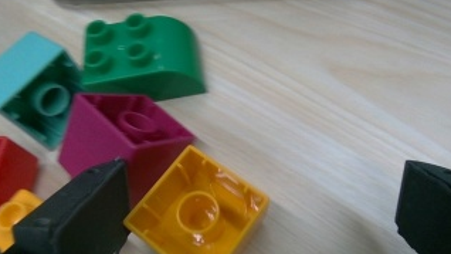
Down or up: in the picture, where is the light blue brick seen at (27, 84) compared with the upside-down orange brick seen at (197, 216)? up
Imagine someone sliding the light blue brick seen at (27, 84) over to the green rounded brick seen at (139, 57). Right or left, in the image? right
Pick the light blue brick seen at (27, 84) as your reference: is the upside-down orange brick seen at (197, 216) to the left or to the right in the frame? right
Image question: is the green rounded brick seen at (139, 57) up or down from the upside-down orange brick seen at (197, 216)? up
Does the green rounded brick seen at (139, 57) come in wider than 5 centimetres? no
